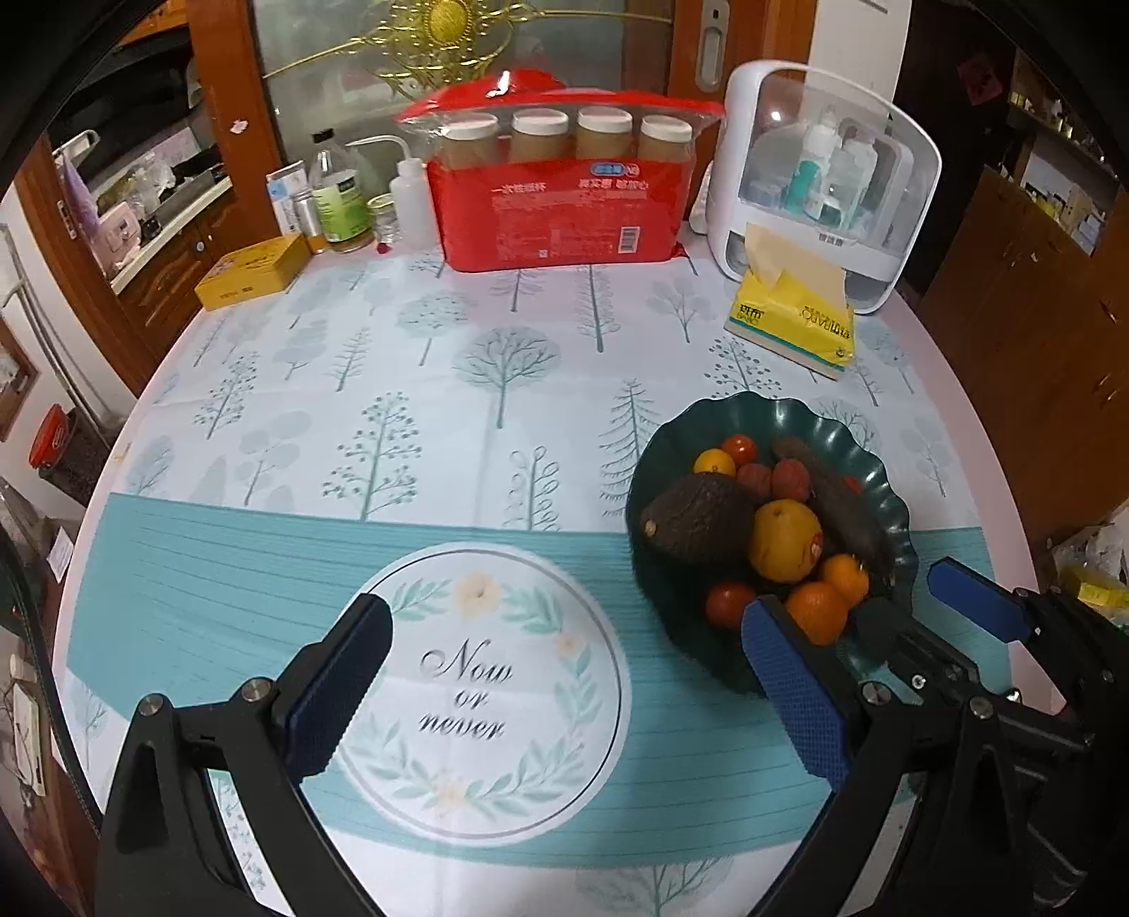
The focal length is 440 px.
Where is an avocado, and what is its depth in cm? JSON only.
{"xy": [696, 519], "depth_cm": 24.1}
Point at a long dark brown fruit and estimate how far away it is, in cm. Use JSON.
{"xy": [840, 508], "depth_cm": 24.9}
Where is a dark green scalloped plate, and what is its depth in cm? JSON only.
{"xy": [777, 413], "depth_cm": 32.7}
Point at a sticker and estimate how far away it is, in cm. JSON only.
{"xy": [815, 546], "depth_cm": 23.1}
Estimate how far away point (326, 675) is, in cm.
7.3
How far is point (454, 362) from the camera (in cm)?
38.3
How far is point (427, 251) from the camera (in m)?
0.50
